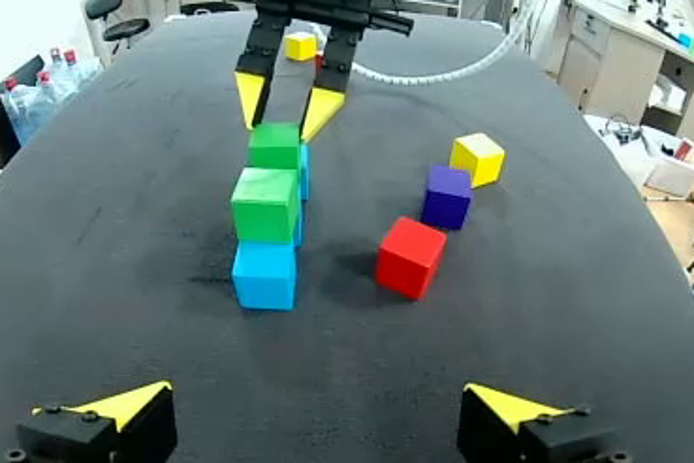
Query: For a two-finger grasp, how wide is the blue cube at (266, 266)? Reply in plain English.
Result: Side to side, the width of the blue cube at (266, 266) is about 3.3 centimeters.
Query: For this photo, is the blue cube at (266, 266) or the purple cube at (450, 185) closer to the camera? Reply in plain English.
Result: Measured from the camera, the closer of the blue cube at (266, 266) and the purple cube at (450, 185) is the blue cube.
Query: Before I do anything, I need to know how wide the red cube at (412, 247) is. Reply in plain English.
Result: The red cube at (412, 247) is roughly 3.3 centimeters across.
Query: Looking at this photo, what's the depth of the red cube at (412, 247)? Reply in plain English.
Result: The distance between the camera and the red cube at (412, 247) comes out to 21.4 centimeters.
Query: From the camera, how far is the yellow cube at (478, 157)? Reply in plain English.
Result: The yellow cube at (478, 157) lies at roughly 27.5 centimeters from the camera.
